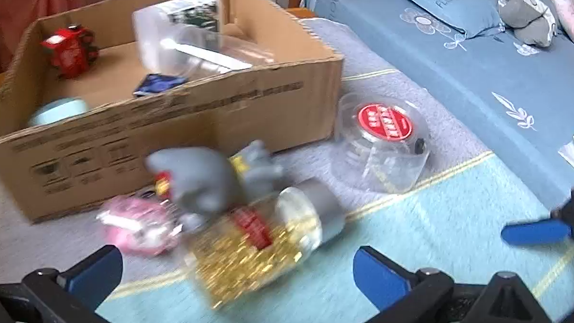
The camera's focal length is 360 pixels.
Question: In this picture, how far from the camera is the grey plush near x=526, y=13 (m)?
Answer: 0.700

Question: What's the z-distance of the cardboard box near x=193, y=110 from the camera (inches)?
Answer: 8.6

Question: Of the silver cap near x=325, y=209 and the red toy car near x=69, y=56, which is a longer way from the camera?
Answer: red toy car

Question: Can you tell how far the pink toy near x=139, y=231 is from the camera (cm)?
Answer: 20.1

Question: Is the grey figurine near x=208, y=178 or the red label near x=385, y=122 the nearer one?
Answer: grey figurine

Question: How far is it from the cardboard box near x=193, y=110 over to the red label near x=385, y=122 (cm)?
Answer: 13.9

